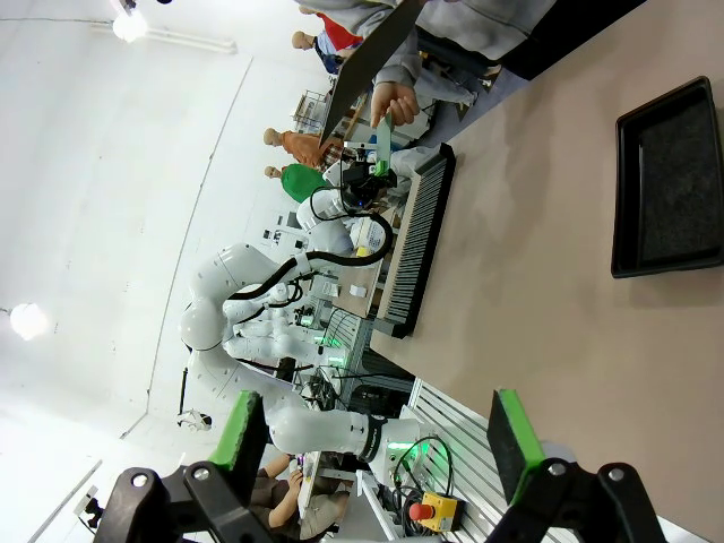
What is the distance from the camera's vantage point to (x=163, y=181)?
16.603ft

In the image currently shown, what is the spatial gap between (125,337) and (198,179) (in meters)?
2.45

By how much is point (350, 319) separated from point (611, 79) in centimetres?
204.8

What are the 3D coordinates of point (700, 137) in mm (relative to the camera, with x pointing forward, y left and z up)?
(276, -323, 138)

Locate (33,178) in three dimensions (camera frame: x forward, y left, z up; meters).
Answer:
(4.296, 4.749, 1.481)

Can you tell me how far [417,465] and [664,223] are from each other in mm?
864

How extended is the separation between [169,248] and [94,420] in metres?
2.54

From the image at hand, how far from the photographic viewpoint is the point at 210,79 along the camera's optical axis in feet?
17.18

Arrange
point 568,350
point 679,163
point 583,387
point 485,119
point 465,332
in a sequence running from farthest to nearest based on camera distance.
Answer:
1. point 485,119
2. point 465,332
3. point 568,350
4. point 583,387
5. point 679,163

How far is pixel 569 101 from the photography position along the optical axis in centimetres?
53.3

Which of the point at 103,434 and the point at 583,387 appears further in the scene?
the point at 103,434

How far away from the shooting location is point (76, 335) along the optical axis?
15.329 feet

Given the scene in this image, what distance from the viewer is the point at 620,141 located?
0.37 m

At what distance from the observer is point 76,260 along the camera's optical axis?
464.2cm

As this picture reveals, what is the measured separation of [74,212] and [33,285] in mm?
1219

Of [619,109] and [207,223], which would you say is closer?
[619,109]

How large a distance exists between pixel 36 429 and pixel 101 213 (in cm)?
300.0

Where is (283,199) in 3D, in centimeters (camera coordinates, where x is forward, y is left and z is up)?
(562.2, 115.7, 116.2)

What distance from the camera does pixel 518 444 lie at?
0.11 metres

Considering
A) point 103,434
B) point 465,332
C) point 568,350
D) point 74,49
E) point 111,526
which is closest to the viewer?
point 111,526

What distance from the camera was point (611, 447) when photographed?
0.32 metres

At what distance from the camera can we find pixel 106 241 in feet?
15.77
